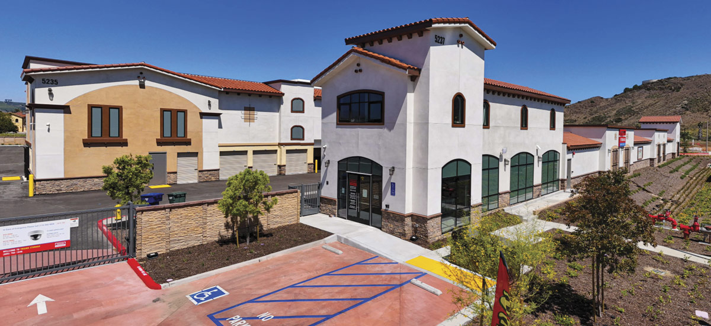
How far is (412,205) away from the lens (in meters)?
17.5

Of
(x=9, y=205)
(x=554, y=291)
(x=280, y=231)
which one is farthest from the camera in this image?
(x=9, y=205)

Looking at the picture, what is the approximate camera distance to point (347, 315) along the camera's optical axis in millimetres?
10312

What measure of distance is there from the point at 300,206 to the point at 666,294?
1539 centimetres

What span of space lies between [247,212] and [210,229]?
6.13 ft

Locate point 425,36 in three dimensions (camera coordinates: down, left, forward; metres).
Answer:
(-5.51, -3.06, 16.67)

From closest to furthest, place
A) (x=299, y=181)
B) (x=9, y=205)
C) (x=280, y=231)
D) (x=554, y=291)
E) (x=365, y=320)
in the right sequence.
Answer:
1. (x=365, y=320)
2. (x=554, y=291)
3. (x=280, y=231)
4. (x=9, y=205)
5. (x=299, y=181)

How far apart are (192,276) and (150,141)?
2102 centimetres

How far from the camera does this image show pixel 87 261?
1337 centimetres

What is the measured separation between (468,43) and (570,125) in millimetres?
25586

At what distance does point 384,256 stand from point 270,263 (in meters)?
4.39

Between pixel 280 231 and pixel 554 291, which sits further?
pixel 280 231

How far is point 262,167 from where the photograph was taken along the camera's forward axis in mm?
37469

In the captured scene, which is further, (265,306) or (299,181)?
(299,181)

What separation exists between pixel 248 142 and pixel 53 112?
580 inches

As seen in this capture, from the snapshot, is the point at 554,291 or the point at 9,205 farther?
the point at 9,205

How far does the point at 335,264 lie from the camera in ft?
46.5

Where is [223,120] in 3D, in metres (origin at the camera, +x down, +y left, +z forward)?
(-3.85, 11.88, 34.44)

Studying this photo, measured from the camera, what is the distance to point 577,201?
11414 mm

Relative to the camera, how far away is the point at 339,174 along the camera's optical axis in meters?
20.4

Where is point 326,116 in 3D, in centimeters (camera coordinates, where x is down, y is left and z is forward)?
(-253, 157, 2088)

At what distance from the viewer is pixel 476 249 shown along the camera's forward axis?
9141mm

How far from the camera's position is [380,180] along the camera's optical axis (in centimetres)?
1836
